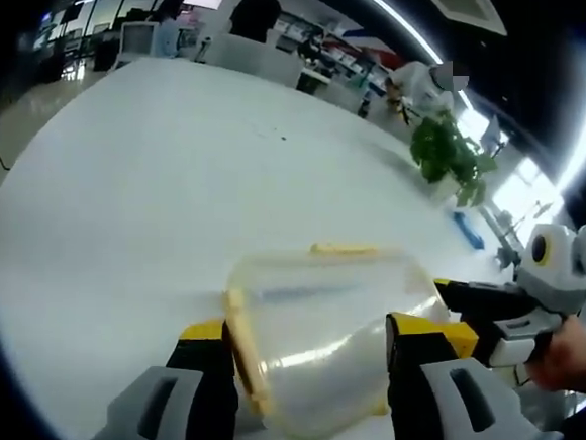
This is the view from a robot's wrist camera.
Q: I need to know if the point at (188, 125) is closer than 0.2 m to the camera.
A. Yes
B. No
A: B. No
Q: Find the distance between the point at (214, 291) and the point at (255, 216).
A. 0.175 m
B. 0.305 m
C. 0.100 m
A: C. 0.100 m
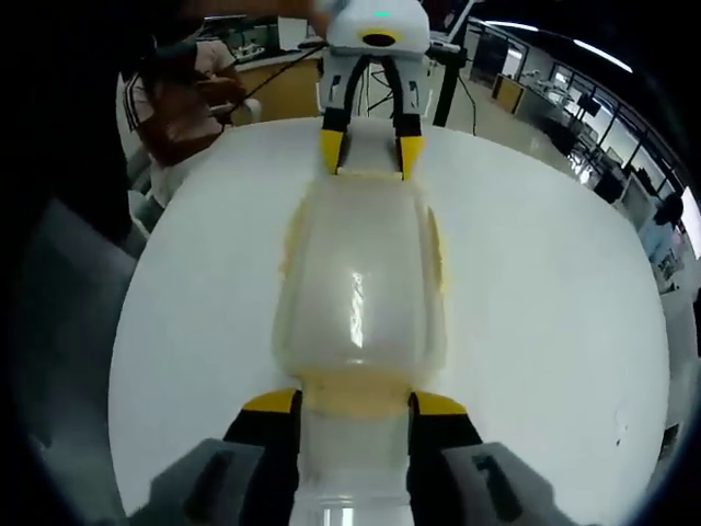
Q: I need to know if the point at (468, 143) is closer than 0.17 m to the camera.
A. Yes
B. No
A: B. No
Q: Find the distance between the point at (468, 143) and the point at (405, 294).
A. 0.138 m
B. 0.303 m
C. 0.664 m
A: B. 0.303 m
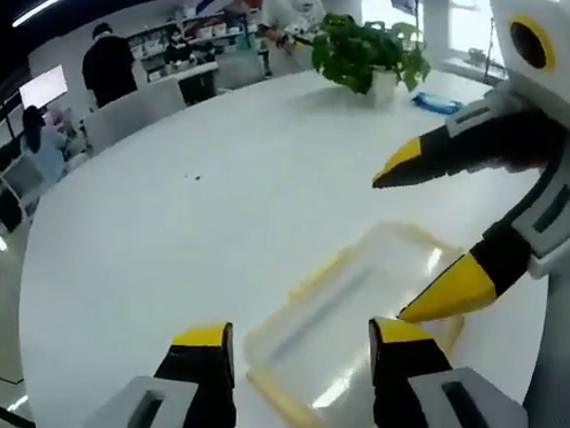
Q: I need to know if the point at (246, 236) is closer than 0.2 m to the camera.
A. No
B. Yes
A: A. No
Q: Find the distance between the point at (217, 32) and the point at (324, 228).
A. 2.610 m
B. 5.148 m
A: B. 5.148 m
